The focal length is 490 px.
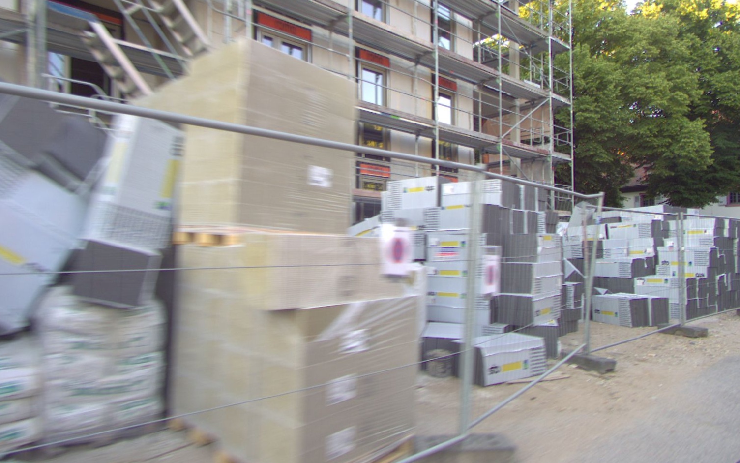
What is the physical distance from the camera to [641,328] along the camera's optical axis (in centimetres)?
880

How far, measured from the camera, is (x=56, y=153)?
157 inches

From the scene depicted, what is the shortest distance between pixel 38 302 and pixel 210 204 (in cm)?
155

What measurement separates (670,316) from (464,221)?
18.3 ft

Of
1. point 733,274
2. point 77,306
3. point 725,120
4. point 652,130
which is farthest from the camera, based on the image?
point 725,120

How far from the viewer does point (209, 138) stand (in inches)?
146

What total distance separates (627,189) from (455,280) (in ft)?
154

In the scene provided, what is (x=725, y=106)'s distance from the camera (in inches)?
1269

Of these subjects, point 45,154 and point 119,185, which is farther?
point 45,154

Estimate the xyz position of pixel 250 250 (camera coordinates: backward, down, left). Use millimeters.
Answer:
(-2730, 103, 680)

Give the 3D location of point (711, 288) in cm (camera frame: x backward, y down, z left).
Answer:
(-908, 98, -606)

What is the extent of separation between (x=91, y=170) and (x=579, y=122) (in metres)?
29.9

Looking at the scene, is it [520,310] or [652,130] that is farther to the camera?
[652,130]

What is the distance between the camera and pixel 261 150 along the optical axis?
294 centimetres

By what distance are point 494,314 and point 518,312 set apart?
306 mm

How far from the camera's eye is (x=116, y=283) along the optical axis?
10.9 feet

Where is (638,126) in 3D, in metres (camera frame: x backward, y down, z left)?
(-27.80, -5.50, -14.64)

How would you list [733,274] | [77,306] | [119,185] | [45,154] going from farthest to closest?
[733,274] → [45,154] → [119,185] → [77,306]

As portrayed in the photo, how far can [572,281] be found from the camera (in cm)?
869

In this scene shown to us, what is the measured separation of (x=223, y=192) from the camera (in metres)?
3.53

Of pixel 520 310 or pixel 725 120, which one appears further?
pixel 725 120

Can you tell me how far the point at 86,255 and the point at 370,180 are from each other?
10245mm

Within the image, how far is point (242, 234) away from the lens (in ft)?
11.0
